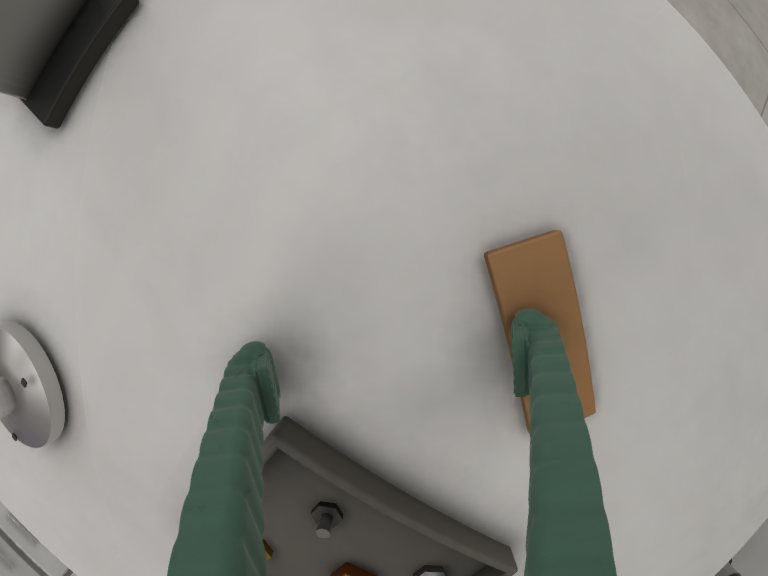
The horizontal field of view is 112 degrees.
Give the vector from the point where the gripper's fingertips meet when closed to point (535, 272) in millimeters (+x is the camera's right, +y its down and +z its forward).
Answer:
(84, -51, -10)

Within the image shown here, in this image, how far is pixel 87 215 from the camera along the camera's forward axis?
23.0 cm

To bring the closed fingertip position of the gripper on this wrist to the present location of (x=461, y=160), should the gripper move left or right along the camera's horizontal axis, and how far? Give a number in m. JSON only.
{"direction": "right", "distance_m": 0.041}

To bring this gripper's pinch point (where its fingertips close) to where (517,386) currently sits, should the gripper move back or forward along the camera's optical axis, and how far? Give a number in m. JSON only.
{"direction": "back", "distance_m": 0.041}

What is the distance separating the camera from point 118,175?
225 millimetres

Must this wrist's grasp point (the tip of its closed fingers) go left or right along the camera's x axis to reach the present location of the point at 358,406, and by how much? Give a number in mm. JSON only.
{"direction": "left", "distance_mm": 22}

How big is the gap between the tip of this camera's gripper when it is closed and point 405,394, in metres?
0.03

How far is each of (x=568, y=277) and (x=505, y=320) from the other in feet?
0.15

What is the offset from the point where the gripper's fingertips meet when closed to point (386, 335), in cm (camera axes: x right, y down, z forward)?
(-0.4, -1.3, 1.0)

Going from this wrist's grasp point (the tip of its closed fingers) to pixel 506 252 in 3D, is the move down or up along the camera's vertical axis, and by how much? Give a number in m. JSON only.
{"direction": "up", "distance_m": 0.062}

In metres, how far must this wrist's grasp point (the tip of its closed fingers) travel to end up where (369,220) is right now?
0.08

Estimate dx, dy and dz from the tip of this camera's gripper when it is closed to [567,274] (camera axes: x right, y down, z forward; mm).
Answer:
(106, -50, -10)

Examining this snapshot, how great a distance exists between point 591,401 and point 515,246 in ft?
0.40

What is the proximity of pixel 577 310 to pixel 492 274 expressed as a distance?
6.1cm

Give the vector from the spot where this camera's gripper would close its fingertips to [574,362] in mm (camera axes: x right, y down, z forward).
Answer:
(117, 6, -2)

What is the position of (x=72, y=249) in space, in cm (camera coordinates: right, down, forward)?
(-24.0, -3.0, 23.4)

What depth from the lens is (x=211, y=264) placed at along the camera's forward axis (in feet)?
0.77

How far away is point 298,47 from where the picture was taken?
0.693 ft

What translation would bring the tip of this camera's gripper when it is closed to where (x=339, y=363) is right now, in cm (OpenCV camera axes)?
(-3.3, 0.6, 1.3)

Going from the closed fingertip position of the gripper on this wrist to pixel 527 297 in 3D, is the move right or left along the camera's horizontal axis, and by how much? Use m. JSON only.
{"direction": "right", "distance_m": 0.080}
